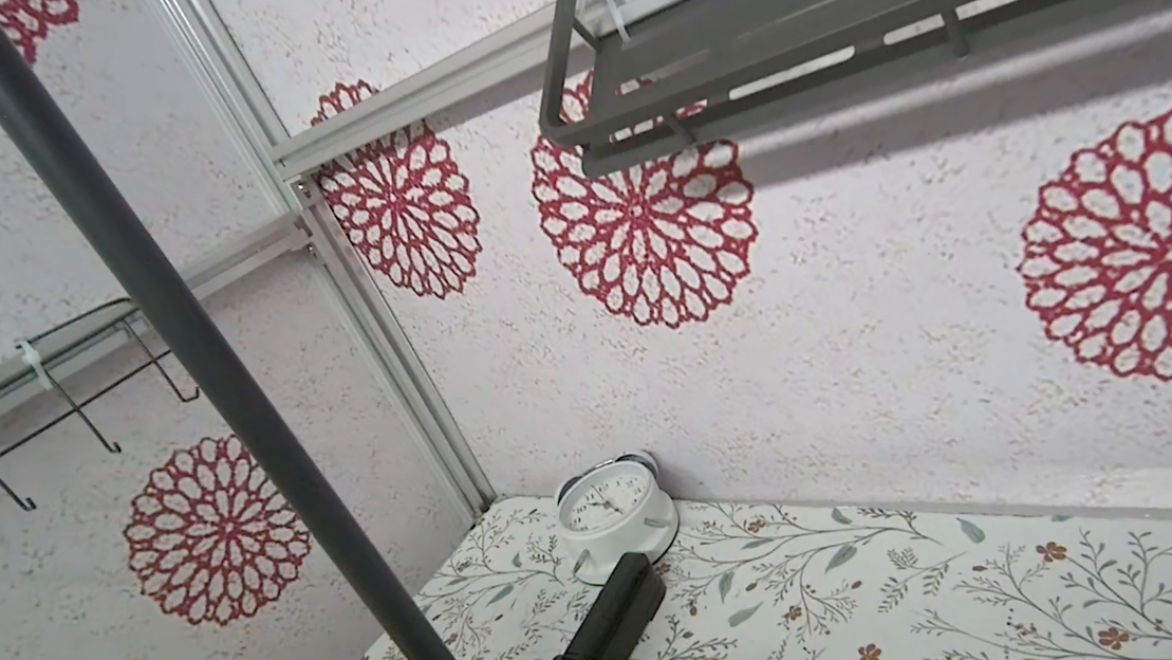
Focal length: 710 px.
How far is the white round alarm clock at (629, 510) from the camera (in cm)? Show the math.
Physical size ≈ 10.4 cm
Edge pixels: (563, 539), (667, 495)
Size in the image = √((667 - 563)² + (539 - 495)²) = 113 px
Distance from the camera = focal length × physical size / size in the image = 710 × 10.4 / 113 = 65.3 cm
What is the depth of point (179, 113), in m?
0.67
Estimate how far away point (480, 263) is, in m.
0.71
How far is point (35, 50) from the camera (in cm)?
58.5
